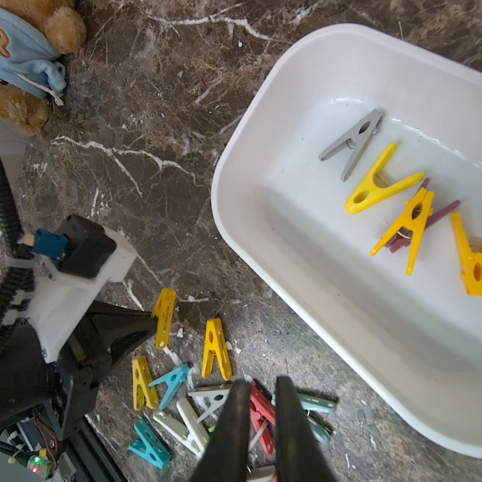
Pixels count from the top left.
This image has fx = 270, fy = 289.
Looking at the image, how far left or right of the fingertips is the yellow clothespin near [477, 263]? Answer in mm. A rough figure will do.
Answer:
145 mm right
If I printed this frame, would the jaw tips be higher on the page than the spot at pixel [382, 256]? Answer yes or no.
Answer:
no
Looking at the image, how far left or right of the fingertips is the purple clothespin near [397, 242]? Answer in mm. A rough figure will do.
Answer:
100 mm right
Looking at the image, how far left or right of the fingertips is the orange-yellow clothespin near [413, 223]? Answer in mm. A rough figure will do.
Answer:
104 mm right
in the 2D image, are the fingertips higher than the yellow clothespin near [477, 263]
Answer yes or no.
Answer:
no
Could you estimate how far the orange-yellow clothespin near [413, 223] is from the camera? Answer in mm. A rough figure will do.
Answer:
187 mm
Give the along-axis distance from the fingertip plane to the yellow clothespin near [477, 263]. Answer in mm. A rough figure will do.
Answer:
95 mm
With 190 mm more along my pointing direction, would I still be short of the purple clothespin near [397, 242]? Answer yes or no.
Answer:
no
